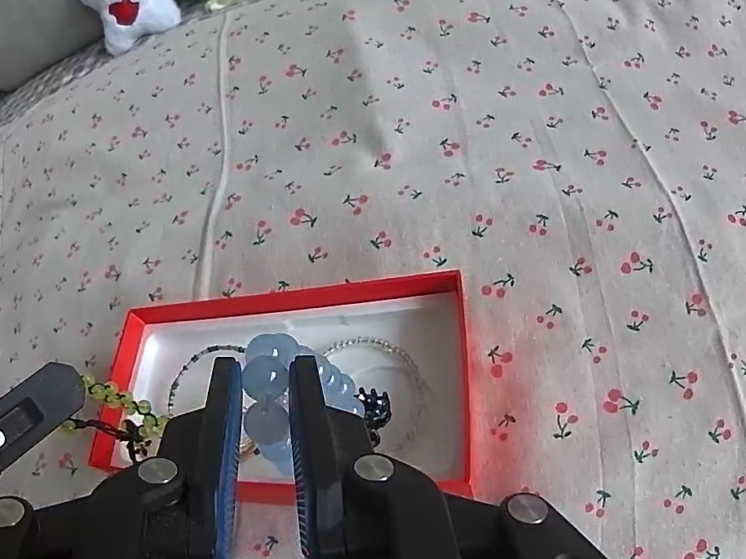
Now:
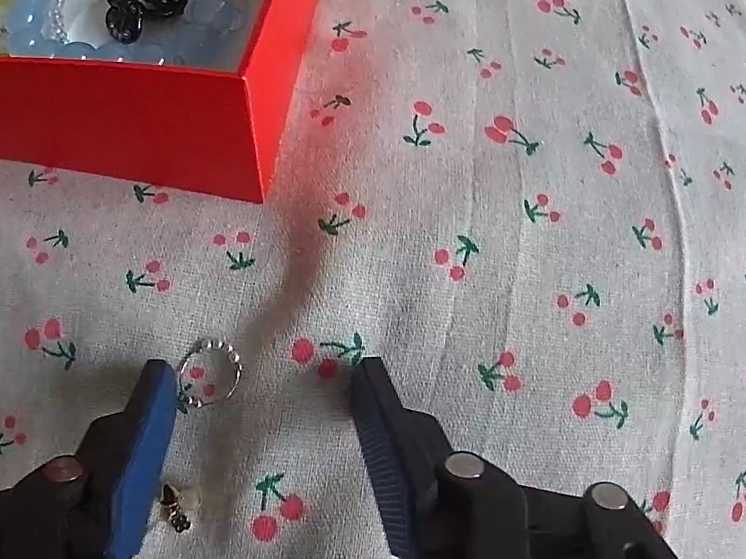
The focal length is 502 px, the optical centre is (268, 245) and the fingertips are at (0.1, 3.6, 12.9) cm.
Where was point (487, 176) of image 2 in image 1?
[608, 442]
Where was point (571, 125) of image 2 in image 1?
[659, 372]
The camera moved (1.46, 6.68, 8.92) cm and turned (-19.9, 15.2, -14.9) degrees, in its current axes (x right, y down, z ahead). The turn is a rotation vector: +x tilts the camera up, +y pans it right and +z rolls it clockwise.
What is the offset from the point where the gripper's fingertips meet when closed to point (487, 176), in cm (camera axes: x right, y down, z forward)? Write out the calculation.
Match in image 1: (608, 442)
Lens distortion: too large to triangulate
Depth: about 13.6 cm
Right of the camera: about 6.4 cm
Down from the camera: about -2.0 cm
Offset = (right, down, depth) - fingertips = (6.4, -2.0, 13.6) - (0.1, 3.6, 12.9) = (6.3, -5.6, 0.7) cm
Is that point where the fingertips would close? no
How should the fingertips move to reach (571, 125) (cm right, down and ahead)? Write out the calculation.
Match in image 1: (659, 372)
Lens distortion: too large to triangulate
Depth: about 14.2 cm
Right of the camera: about 10.1 cm
Down from the camera: about -4.0 cm
Offset = (right, down, depth) - fingertips = (10.1, -4.0, 14.2) - (0.1, 3.6, 12.9) = (10.0, -7.6, 1.3) cm
Is that point where the fingertips would close? no
